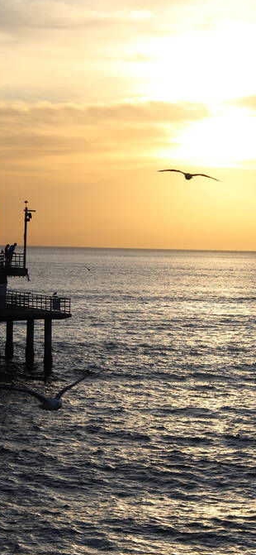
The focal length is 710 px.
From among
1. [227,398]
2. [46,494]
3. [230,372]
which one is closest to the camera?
[46,494]

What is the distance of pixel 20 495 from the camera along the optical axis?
26.8m

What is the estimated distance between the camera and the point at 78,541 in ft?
74.6

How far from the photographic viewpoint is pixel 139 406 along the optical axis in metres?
45.0

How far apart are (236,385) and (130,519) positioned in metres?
31.8

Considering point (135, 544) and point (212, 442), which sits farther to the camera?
point (212, 442)

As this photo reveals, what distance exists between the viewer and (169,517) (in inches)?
990

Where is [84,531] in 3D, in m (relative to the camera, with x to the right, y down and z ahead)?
(-1.45, 8.47, 23.50)

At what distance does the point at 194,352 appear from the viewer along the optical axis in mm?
74201

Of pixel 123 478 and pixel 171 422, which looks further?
pixel 171 422

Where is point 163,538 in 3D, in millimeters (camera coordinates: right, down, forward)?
(1166, 8627, 23374)

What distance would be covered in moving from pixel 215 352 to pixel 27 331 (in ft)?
88.9

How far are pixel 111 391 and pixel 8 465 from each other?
19199 mm

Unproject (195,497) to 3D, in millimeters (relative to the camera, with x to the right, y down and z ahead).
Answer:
(2613, 8530, 27448)

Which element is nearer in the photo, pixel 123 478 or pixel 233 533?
pixel 233 533

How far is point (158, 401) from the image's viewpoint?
154ft

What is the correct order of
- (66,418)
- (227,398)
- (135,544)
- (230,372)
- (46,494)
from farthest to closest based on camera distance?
1. (230,372)
2. (227,398)
3. (66,418)
4. (46,494)
5. (135,544)

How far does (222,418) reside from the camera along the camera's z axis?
4290cm

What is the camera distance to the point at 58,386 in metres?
49.0

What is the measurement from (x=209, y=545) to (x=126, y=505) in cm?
405

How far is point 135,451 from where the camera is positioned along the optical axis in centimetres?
3401

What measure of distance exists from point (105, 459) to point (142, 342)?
47325 millimetres

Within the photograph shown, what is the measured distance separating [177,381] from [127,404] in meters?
11.3
